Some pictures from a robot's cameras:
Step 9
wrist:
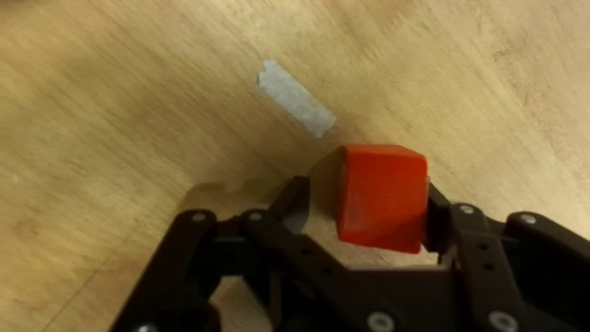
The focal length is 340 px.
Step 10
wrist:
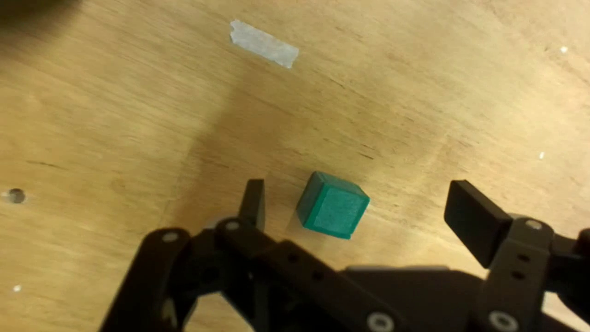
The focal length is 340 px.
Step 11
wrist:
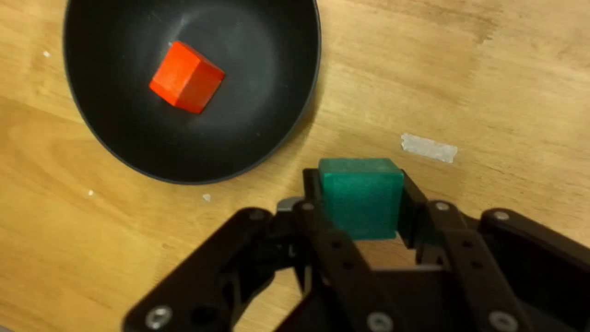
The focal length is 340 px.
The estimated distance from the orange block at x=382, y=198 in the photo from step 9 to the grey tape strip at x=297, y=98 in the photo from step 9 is 58 mm.
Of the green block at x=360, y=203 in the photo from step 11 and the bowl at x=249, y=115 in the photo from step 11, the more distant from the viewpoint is the bowl.
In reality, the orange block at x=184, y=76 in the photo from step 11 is 43 mm wide.
